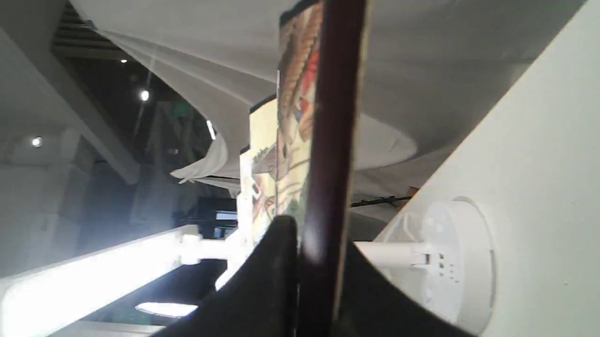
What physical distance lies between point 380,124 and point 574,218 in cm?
179.9

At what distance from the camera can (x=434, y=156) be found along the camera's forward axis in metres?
2.277

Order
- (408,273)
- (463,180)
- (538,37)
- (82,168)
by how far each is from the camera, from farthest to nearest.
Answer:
(82,168) > (538,37) > (408,273) > (463,180)

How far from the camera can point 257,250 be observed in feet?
0.307

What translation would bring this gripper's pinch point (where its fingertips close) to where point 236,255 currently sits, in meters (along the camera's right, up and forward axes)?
(-0.073, -0.088, 0.335)

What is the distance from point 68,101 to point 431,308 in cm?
418.9

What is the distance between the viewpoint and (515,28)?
143.6 centimetres

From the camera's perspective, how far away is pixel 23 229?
404.2 centimetres

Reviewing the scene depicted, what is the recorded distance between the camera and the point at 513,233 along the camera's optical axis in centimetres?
39.0

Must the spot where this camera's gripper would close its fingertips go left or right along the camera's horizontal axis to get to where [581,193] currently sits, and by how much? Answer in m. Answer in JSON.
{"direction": "right", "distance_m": 0.195}

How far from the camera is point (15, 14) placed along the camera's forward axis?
3.180 m

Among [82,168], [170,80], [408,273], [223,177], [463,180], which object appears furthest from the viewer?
[82,168]

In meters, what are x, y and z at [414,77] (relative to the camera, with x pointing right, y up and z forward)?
(0.454, 0.280, 1.747)

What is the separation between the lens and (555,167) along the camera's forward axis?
1.093 ft

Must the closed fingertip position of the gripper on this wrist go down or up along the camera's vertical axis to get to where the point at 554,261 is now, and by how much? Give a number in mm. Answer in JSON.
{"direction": "down", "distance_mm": 60}

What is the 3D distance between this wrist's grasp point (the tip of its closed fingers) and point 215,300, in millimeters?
50

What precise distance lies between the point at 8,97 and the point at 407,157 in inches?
138.85

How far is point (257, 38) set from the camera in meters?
1.613

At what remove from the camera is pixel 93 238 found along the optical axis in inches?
193.16

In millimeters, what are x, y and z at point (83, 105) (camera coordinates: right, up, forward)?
(-2176, 404, 4214)

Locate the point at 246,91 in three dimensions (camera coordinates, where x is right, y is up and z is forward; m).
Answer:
(-0.259, 0.244, 1.912)

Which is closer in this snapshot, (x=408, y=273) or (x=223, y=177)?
(x=408, y=273)

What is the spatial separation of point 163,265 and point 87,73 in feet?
14.295

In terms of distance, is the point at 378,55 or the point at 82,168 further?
the point at 82,168

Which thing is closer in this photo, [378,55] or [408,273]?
[408,273]

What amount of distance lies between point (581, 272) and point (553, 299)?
43mm

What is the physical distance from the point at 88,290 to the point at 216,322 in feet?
0.874
